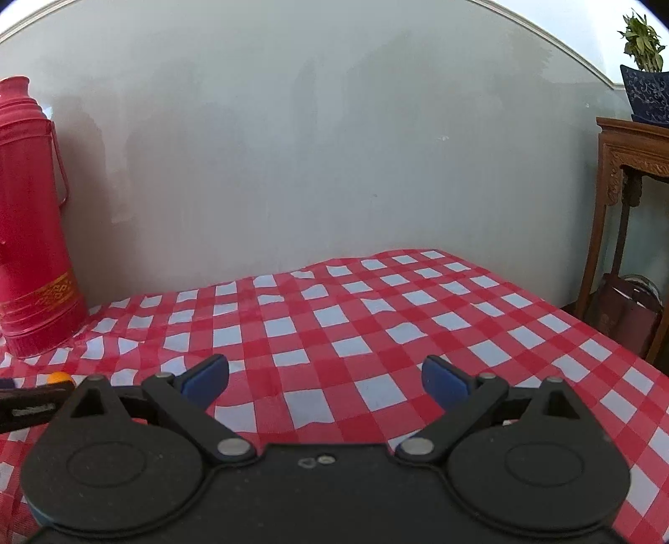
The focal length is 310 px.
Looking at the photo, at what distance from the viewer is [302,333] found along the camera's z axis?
0.306 meters

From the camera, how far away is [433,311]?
0.328m

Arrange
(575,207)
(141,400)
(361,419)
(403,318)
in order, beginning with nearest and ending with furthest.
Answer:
(141,400) → (361,419) → (403,318) → (575,207)

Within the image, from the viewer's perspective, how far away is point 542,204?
0.606 m

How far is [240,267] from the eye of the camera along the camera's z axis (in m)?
0.461

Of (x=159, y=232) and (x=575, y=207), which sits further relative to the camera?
(x=575, y=207)

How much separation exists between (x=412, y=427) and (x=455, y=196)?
1.522 feet

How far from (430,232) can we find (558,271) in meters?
0.505

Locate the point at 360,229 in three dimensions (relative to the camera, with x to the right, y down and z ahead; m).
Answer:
(0.053, -0.087, 0.498)

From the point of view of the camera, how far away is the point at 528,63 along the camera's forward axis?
467 mm

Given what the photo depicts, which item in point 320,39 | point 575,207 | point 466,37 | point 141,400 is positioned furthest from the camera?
point 575,207

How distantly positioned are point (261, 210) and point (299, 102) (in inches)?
6.82

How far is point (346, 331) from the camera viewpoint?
1.003ft

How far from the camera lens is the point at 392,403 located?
8.32 inches

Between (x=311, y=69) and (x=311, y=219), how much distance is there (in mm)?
239

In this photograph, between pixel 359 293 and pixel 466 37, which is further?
pixel 466 37

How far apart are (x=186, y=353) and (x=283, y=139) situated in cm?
32.0

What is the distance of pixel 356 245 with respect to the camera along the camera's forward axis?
1.658 feet

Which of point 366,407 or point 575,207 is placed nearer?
point 366,407

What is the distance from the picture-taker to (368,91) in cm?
42.3

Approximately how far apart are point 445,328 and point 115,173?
477 mm

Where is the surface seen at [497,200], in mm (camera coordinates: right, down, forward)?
(353, -171, 561)

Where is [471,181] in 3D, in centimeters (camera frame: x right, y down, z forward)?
(27.6, -19.4, 52.9)
